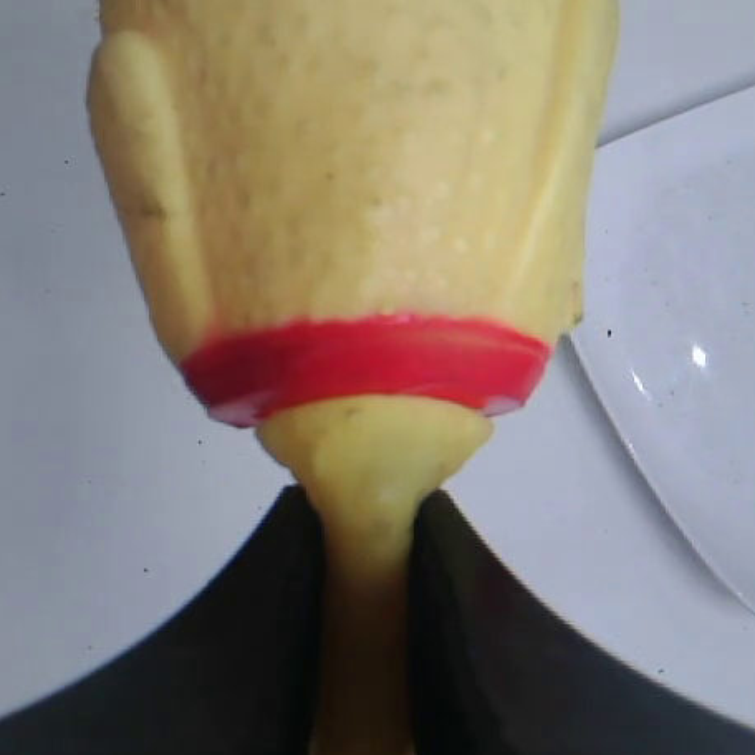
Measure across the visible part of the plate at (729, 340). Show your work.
Actual size ~ 24.0 cm
Opposite edges: (729, 96), (729, 586)
Apparent size = 586 - 96 = 490 px
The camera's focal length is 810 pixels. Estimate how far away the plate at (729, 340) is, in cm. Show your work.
Depth = focal length * actual size / apparent size = 810 * 24.0 / 490 = 39.7 cm
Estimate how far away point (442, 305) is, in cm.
9.9
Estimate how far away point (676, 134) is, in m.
0.41
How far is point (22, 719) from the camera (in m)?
0.06
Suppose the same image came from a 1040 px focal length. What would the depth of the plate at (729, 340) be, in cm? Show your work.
Depth = focal length * actual size / apparent size = 1040 * 24.0 / 490 = 50.9 cm
